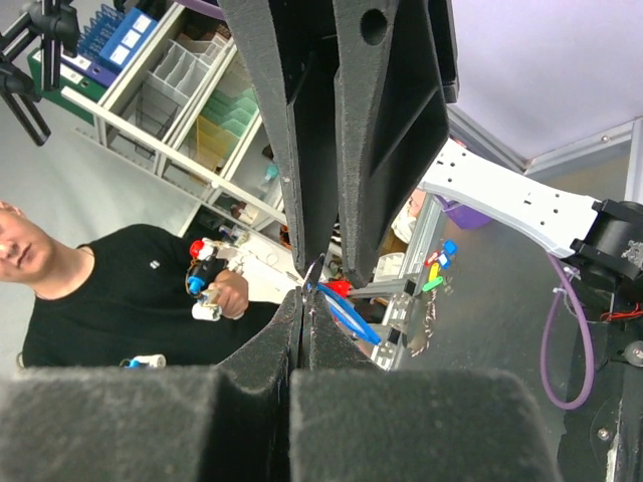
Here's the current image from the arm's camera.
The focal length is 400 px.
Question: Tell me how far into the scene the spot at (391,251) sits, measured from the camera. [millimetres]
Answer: Around 2209 mm.

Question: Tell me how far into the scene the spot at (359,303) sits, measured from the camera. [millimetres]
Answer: Around 1086 mm.

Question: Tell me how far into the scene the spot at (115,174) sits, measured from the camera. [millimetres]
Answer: Around 2220 mm.

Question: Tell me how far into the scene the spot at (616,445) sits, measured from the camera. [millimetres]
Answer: Around 429 mm.

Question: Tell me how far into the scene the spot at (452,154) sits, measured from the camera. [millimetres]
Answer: Around 454 mm.

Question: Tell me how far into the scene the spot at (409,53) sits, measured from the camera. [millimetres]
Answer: Around 133 mm.

